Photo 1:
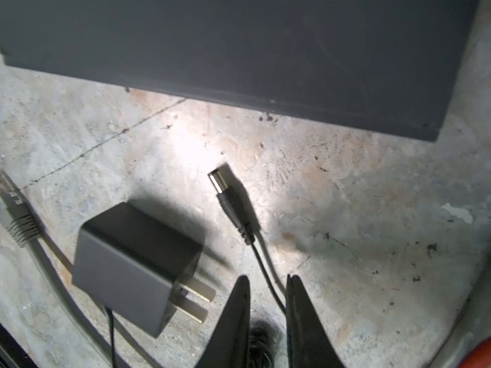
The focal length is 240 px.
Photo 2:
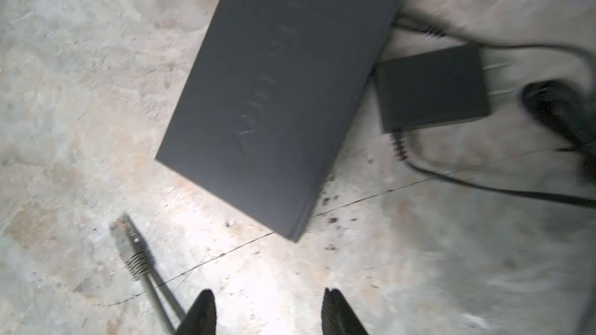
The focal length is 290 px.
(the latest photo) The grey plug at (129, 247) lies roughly 153 millimeters from the fingertips.
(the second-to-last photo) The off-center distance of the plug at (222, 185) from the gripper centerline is 18 millimeters to the left.
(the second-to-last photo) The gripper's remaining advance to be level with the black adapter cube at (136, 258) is 12 millimeters.
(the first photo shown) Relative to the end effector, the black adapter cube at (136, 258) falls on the left.
